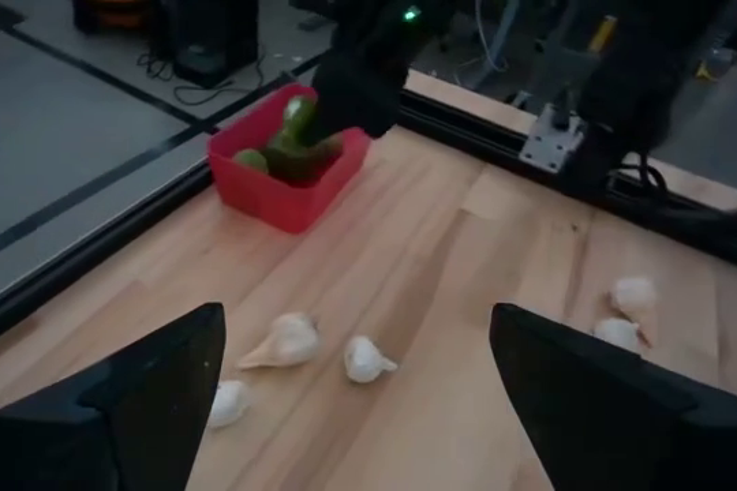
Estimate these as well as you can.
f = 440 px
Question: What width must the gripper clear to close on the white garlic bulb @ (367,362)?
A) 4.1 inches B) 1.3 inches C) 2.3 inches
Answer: B

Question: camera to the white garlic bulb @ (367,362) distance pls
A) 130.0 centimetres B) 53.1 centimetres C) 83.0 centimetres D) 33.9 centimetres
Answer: D

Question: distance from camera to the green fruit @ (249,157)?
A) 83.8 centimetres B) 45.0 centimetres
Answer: B

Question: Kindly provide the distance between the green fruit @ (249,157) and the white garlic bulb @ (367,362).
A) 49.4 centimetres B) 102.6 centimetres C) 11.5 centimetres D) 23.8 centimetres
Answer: D

